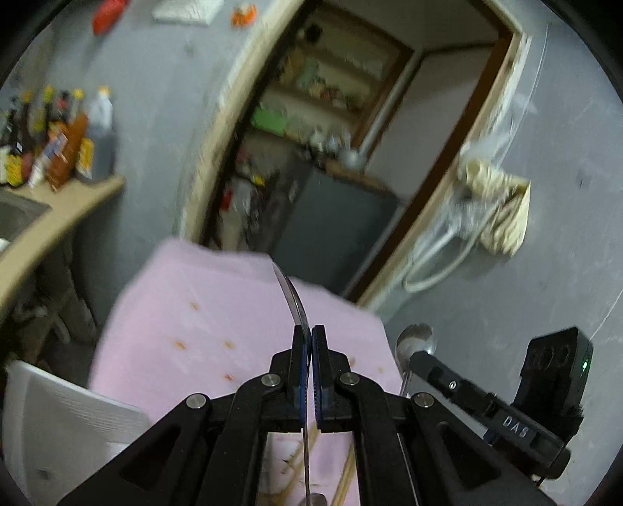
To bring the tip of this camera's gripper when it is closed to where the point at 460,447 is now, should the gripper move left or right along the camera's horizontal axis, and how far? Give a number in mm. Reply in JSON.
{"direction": "right", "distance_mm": 46}

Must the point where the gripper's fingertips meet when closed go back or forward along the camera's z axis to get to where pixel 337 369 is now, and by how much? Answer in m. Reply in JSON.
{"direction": "back", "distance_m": 0.041}

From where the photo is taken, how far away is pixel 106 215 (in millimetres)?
528

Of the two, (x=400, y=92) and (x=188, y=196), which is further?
(x=400, y=92)

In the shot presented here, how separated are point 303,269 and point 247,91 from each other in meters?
0.89

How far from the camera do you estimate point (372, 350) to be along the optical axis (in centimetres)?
43.3

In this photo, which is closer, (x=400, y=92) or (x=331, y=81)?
(x=400, y=92)

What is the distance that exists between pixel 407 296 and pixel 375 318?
1.485ft

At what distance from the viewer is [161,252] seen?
36.7cm

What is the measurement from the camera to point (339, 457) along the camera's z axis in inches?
9.36

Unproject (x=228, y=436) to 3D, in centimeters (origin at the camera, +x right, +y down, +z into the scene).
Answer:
(-2.2, 4.5, 5.2)

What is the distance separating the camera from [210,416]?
0.06 m

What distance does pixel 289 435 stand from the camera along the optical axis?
0.796 feet

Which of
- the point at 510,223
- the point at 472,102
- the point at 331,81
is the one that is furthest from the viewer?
the point at 331,81

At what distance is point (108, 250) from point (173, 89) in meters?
0.55

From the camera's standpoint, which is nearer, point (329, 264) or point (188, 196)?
point (188, 196)

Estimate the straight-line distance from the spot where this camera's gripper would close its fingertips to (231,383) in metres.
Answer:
0.19

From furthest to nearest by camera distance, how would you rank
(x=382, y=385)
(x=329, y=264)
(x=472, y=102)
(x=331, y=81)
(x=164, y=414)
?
1. (x=331, y=81)
2. (x=329, y=264)
3. (x=472, y=102)
4. (x=382, y=385)
5. (x=164, y=414)

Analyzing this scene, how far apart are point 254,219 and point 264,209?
12.9cm

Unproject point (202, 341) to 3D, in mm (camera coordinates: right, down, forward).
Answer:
(-139, 92, 284)

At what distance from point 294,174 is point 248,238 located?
70.1 cm

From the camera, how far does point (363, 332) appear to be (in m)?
0.46

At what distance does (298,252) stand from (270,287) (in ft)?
2.45

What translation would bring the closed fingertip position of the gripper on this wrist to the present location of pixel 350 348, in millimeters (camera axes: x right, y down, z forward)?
(75, 102, 277)

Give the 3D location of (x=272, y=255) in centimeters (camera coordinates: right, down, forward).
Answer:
(-17.3, -8.0, 115.8)

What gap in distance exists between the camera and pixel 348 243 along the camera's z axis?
1180 millimetres

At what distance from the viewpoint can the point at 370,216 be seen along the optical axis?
1.11 metres
